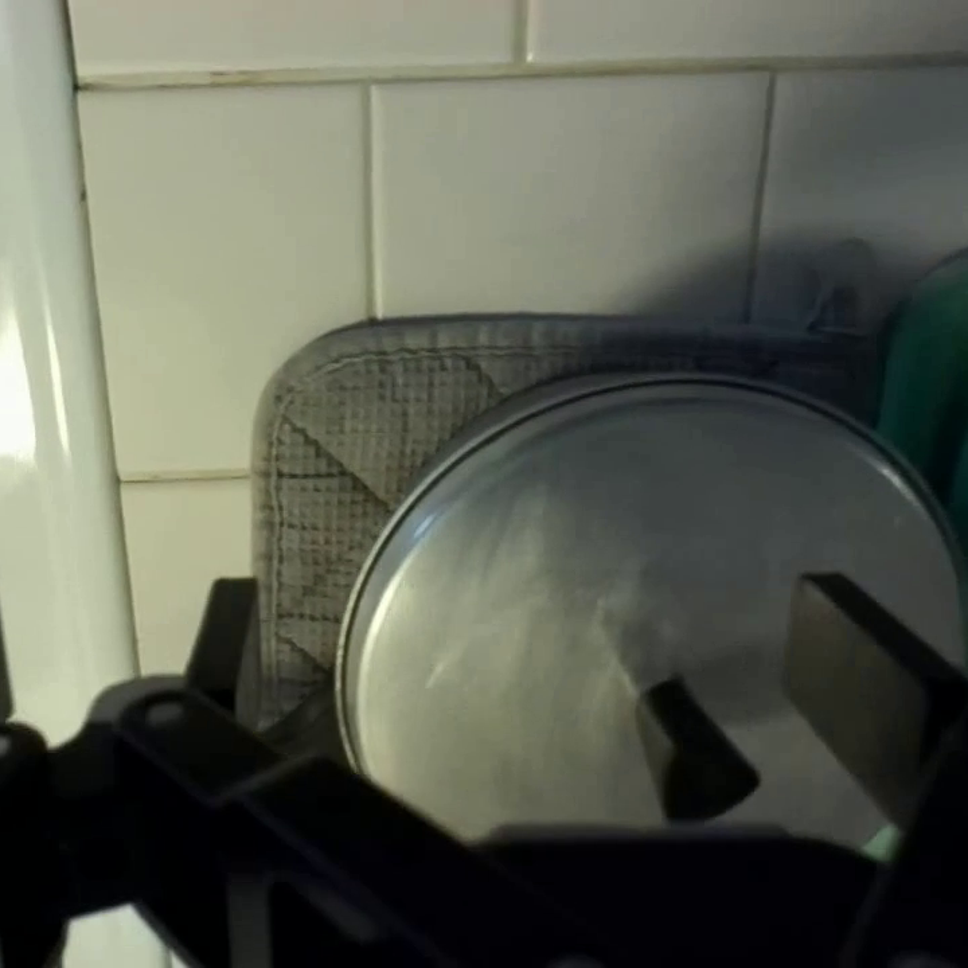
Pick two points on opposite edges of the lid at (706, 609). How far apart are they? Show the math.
Actual size ≈ 15.3 cm
Opposite edges: (351, 602), (959, 614)
Apparent size = √((959 - 351)² + (614 - 602)²) = 608 px
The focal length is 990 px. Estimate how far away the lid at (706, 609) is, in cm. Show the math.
Depth = focal length · actual size / apparent size = 990 · 15.3 / 608 = 24.9 cm
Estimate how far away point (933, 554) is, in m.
0.24
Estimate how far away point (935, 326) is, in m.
0.28
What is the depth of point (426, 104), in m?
0.28
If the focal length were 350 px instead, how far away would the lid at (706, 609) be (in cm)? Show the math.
Depth = focal length · actual size / apparent size = 350 · 15.3 / 608 = 8.8 cm
